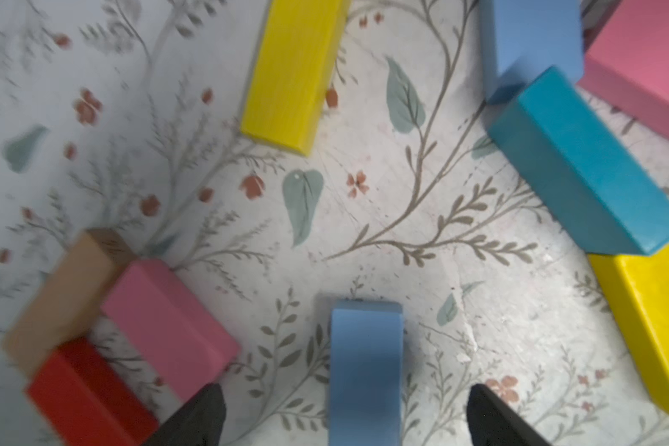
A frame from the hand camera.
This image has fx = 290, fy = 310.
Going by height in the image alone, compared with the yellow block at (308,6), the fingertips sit lower.
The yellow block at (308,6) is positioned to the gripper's left.
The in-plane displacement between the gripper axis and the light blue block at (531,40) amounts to 6.8 cm to the right and 10.0 cm up.
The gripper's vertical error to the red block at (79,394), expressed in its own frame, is 3.7 cm down.
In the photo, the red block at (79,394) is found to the left of the gripper.
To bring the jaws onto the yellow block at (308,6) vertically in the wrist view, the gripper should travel 11.3 cm up.
